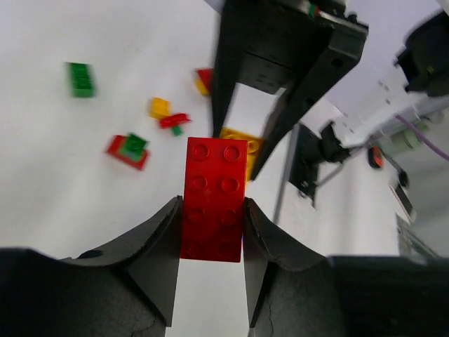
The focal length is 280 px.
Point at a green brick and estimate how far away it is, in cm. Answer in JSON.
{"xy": [80, 77], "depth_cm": 40.7}
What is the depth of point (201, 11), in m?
0.67
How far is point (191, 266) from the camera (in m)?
0.43
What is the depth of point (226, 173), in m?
0.14
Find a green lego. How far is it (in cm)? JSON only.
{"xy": [131, 149], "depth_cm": 40.1}
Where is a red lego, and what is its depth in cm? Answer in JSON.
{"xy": [215, 163], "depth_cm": 13.9}
